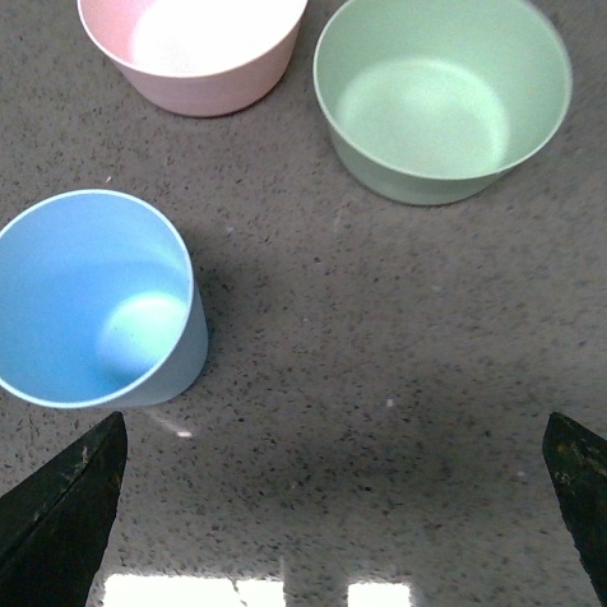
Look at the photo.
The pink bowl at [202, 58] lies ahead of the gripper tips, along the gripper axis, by 0.257 m.
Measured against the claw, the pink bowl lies left.
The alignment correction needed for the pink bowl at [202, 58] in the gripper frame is 0.057 m left and 0.050 m up.
